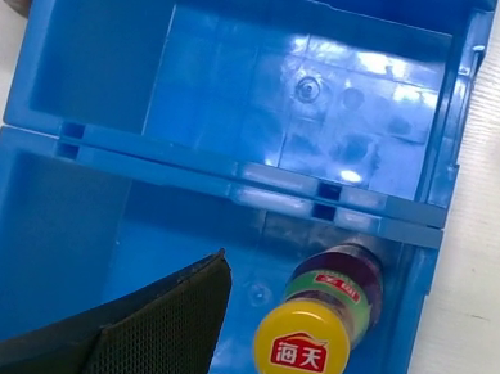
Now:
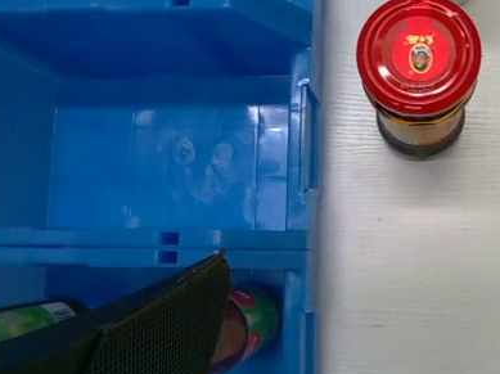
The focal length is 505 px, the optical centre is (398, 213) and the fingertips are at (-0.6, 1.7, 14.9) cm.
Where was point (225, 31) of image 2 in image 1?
out of view
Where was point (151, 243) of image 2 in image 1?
[304, 191]
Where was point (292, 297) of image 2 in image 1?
[418, 276]
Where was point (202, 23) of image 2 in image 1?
out of view
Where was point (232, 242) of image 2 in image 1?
[392, 210]
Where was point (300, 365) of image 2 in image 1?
[408, 347]
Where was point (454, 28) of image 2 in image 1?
out of view
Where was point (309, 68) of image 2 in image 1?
[488, 33]
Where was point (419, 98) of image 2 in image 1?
out of view
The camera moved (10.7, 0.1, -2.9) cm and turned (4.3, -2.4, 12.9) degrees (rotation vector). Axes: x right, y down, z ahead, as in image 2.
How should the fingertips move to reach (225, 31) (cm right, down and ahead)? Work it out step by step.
Same point in image 1: out of view, so can't triangulate
Depth ≈ 32.3 cm
Right of the camera = (x - centre x) · depth / focal length = (225 - 398) · 32.3 / 505 = -11.1 cm
Down from the camera = (y - centre y) · depth / focal length = (31 - 213) · 32.3 / 505 = -11.6 cm
From the fingertips = (right, down, depth) - fingertips = (-11.1, -11.6, 32.3) - (-0.6, 1.7, 14.9) = (-10.5, -13.3, 17.4) cm
If I closed now, would that point be between the fingertips? no
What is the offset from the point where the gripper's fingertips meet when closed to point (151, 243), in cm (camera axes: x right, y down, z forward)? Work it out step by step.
Same point in image 1: (304, 191)
Lens distortion: small
With the camera's turn undone = (304, 191) rotated by (-4.3, 2.4, -12.9) degrees = (327, 248)
Shift in x = 327 - 151 = 176 px
Pixels from centre = 327 - 398 = -71 px
Depth = (focal length · move right - pixels from centre · move ahead) / shift = (505 · 10.7 - (-71) · (-2.9)) / 176 = (5403.5 - 205.9) / 176 = 5197.6 / 176 = 29.5 cm
Right of the camera ≈ -14.6 cm
Down from the camera ≈ 1.8 cm
From the fingertips = (right, down, depth) - fingertips = (-14.6, 1.8, 29.5) - (-0.6, 1.7, 14.9) = (-14.0, 0.1, 14.6) cm
If I closed now, would that point be between the fingertips? no
